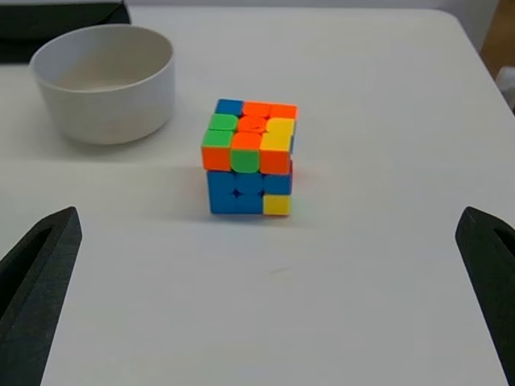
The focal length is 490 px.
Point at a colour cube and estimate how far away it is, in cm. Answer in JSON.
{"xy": [249, 138], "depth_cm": 31.5}
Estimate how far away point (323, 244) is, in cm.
32.9
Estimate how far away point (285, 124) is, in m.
0.324
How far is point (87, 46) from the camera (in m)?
0.435
